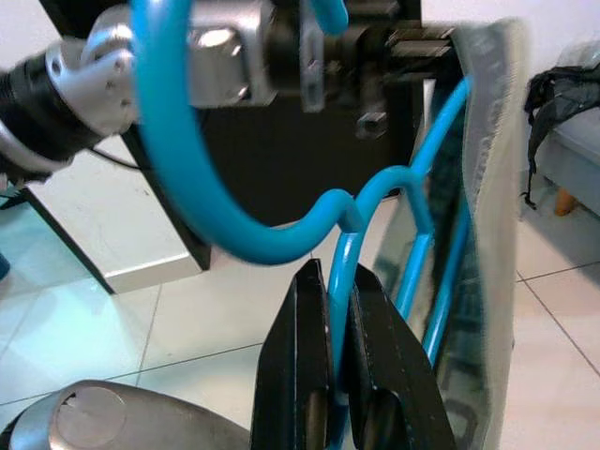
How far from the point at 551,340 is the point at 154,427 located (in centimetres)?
92.8

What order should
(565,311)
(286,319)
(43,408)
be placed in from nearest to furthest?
(286,319)
(43,408)
(565,311)

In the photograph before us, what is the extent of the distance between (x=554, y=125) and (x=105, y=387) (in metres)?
1.071

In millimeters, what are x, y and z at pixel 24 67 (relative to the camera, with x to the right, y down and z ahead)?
(-173, -93, 238)

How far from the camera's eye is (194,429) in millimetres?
332

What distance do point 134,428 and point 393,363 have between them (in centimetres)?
29.9

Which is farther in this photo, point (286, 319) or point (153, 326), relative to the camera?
point (153, 326)

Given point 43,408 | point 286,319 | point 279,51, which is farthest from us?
point 43,408

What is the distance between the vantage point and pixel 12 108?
240 mm

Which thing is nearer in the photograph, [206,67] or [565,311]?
[206,67]

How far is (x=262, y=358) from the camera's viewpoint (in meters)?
0.074

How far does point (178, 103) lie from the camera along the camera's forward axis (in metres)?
0.080

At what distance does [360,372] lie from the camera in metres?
0.070

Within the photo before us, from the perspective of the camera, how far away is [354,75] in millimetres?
215

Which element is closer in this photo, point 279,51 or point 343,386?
point 343,386

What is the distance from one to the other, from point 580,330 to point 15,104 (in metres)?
1.118

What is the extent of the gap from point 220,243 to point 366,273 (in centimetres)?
3.5

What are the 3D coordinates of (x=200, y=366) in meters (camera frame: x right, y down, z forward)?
(-0.263, 0.391, 0.985)

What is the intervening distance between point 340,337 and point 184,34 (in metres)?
0.084

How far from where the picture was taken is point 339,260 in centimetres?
8.7

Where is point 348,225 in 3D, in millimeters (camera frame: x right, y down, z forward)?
(11, 2, 90)

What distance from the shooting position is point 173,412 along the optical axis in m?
0.329

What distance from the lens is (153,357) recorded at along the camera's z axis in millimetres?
1025
